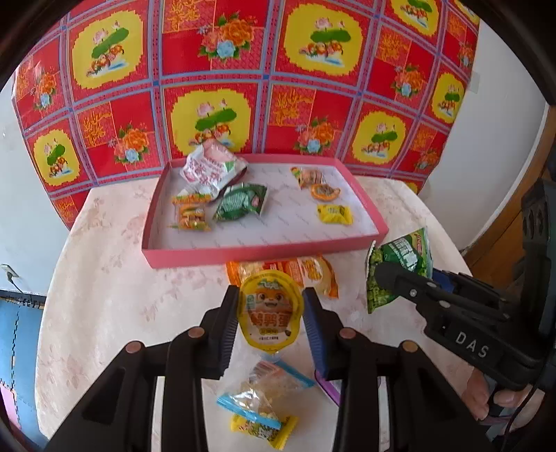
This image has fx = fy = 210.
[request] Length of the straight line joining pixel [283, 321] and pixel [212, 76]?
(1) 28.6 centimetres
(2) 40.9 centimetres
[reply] (1)
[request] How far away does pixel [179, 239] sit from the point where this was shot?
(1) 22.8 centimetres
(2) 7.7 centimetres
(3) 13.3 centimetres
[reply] (1)
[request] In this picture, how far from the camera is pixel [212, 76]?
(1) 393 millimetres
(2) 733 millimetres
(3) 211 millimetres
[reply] (3)
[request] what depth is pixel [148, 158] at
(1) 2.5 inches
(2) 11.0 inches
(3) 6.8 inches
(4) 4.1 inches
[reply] (2)
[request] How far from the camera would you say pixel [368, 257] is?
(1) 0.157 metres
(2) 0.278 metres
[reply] (1)
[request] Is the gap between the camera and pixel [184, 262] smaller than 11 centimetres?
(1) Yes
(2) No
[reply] (2)
